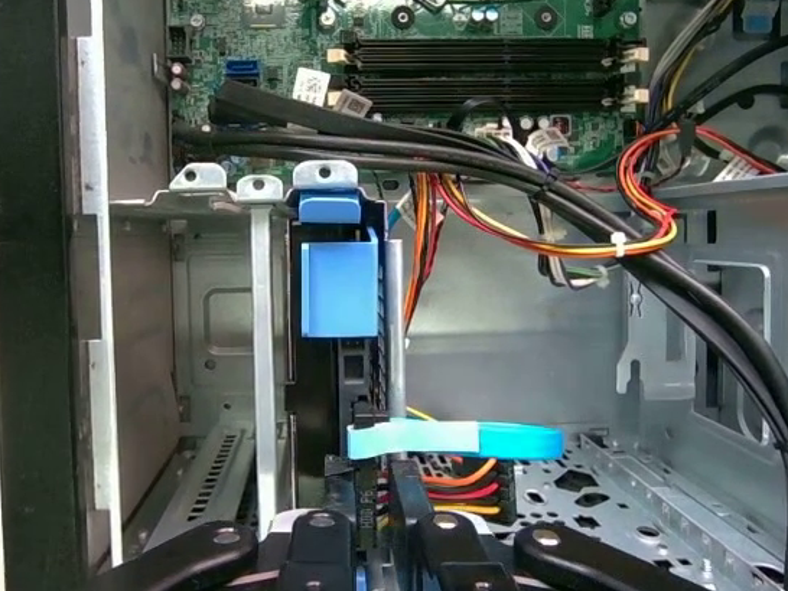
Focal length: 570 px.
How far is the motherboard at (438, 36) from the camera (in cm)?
29.7
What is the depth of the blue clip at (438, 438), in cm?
16.0
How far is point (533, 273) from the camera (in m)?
0.318
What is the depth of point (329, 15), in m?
0.291
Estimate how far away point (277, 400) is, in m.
0.162
